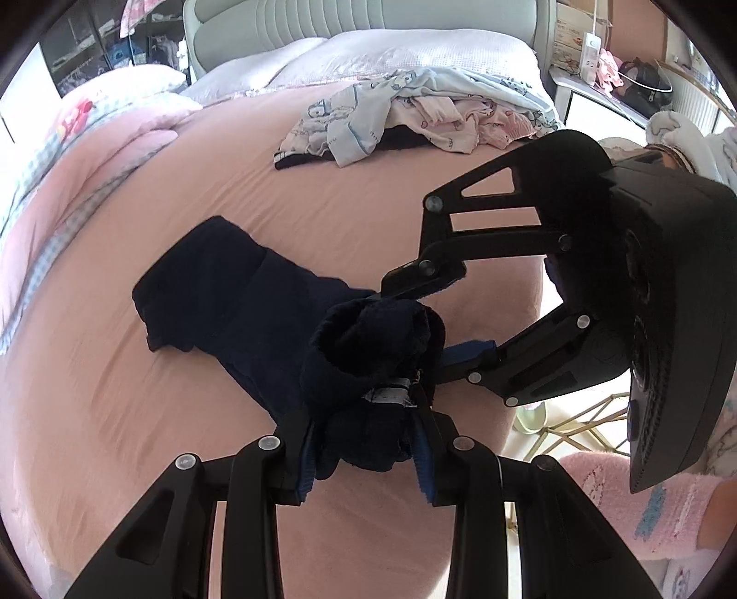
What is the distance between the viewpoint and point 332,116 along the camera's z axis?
0.293 metres

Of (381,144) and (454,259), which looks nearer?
(454,259)

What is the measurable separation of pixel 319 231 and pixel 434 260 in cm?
15.6

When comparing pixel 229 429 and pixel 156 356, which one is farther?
pixel 156 356

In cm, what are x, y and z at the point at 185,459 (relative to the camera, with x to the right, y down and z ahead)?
(-5.6, 4.5, 6.8)

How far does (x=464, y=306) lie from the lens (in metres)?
0.192

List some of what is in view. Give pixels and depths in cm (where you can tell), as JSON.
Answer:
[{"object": "dark navy garment", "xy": [258, 304], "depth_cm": 19.3}, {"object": "pink bed sheet", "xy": [138, 438], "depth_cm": 17.2}, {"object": "pink fuzzy slipper", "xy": [645, 502]}]

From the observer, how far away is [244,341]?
18.2 centimetres

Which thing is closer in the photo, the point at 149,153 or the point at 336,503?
the point at 336,503

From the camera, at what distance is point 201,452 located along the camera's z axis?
165 millimetres

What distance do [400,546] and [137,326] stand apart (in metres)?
0.301

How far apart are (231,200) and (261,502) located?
32.9 centimetres

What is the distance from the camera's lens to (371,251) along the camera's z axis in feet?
0.739

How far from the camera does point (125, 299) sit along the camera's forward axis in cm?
25.2

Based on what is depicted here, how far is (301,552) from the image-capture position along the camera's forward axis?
0.128 m

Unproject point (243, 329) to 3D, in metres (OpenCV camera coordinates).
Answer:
(-0.083, 0.010, 0.186)

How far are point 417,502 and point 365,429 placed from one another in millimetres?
80

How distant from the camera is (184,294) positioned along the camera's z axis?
0.633ft
